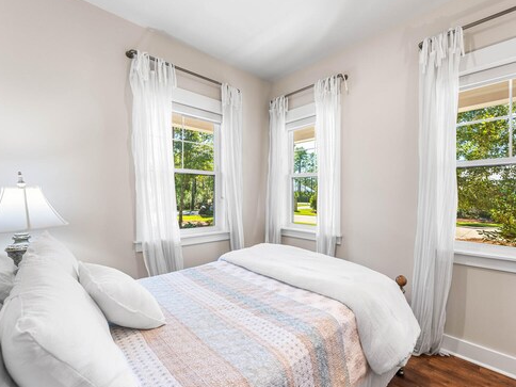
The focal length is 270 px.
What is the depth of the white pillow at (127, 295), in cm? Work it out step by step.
Edge pixels: (79, 261), (165, 323)
True span ≈ 45.6 cm
Span in the image = √((165 − 79)² + (323 − 261)²) = 106 px
Depth = focal length × true span ÷ span in the image = 270 × 45.6 ÷ 106 = 116.2 cm
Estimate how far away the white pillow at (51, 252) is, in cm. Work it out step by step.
Edge pixels: (30, 241), (78, 265)
True span ≈ 25.4 cm
Span in the image = √((78 − 30)² + (265 − 241)²) = 54 px
Depth = focal length × true span ÷ span in the image = 270 × 25.4 ÷ 54 = 127.0 cm
